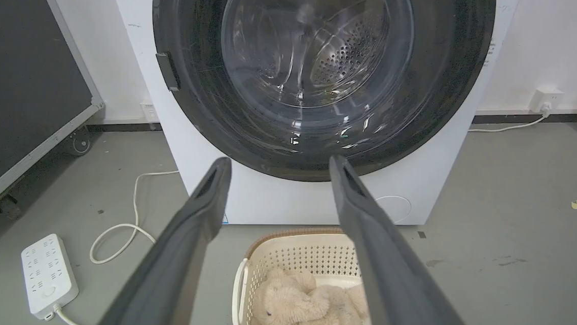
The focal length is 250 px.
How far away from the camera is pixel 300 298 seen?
0.438m

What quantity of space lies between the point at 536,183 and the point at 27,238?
5.290 feet

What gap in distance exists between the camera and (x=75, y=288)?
0.590m

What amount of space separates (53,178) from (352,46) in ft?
3.909

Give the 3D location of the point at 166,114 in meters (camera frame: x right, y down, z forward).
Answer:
(-0.237, -0.092, 0.471)

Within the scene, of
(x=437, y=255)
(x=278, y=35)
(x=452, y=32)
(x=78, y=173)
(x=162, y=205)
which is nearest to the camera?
(x=452, y=32)

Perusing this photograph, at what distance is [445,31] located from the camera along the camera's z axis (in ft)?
1.101

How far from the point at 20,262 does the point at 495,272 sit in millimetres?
1245

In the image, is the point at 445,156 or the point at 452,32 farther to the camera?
the point at 445,156

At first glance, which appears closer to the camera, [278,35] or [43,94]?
[278,35]

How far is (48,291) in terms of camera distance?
0.569 metres

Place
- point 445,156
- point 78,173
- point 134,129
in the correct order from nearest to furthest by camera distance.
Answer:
point 445,156, point 78,173, point 134,129

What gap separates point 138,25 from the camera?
373 mm

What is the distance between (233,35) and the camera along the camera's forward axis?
1.313 feet

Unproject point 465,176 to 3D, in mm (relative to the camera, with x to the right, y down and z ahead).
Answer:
(592, 47, 825)

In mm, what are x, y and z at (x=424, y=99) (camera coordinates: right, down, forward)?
(218, -101, 392)

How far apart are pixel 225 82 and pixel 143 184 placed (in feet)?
2.107

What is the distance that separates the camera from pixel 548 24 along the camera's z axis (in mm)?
787

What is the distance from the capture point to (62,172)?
96.6cm

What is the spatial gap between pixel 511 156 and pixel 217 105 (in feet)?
3.421

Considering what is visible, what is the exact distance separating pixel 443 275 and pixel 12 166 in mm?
1247

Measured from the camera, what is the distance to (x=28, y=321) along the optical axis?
21.41 inches

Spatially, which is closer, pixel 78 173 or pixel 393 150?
pixel 393 150
